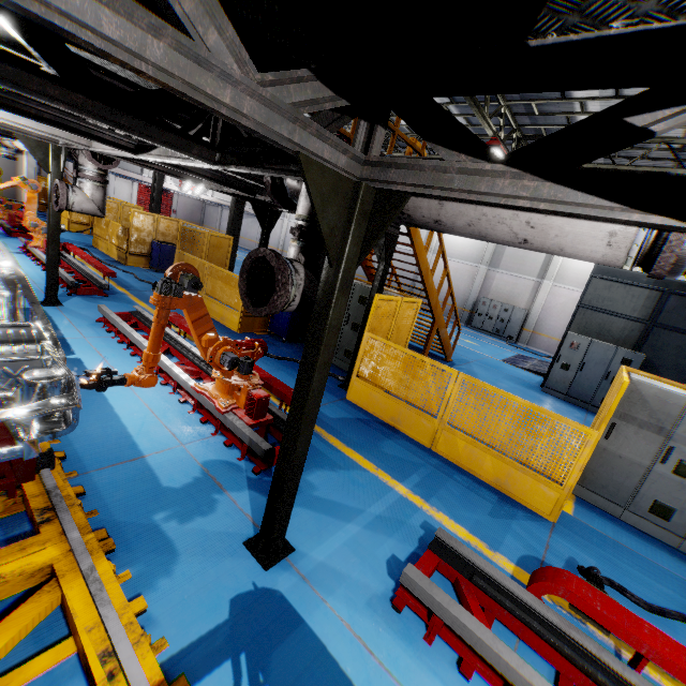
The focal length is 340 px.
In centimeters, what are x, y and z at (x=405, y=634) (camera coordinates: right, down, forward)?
(54, 248, 293)

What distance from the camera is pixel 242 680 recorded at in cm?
235

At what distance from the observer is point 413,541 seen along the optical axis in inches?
155

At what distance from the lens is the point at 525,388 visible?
11766 millimetres

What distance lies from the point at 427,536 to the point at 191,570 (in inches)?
101

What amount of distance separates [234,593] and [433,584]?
5.62ft

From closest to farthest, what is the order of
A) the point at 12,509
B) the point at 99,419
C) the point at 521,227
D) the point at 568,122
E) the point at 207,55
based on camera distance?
the point at 207,55 → the point at 521,227 → the point at 12,509 → the point at 99,419 → the point at 568,122

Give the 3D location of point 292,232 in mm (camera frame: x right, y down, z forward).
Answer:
(-455, -991, 3064)

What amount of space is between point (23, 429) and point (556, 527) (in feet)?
21.0

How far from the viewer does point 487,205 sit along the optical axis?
2.06 meters

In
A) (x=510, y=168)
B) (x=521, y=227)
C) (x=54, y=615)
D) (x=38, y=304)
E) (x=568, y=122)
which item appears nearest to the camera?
(x=510, y=168)

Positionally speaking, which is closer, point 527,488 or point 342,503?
point 342,503

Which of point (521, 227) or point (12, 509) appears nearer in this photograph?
point (521, 227)

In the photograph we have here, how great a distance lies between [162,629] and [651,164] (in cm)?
2012

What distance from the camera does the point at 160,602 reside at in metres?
2.67

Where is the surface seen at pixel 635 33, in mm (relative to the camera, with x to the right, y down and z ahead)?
(1316, -1393, 1545)

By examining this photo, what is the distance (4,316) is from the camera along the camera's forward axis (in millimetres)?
5074

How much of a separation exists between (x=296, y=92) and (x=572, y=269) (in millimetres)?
22492

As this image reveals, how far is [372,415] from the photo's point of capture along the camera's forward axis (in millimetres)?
6750

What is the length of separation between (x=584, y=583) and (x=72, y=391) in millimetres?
5109

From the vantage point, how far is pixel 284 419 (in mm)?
4992

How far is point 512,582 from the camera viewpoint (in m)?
3.25

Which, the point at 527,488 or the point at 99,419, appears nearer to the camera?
the point at 99,419
